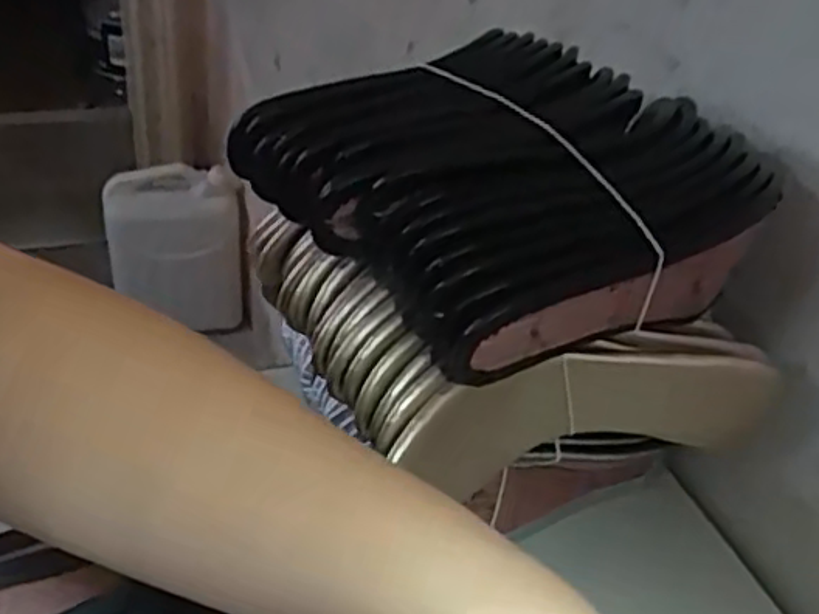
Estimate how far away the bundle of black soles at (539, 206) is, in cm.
43.5
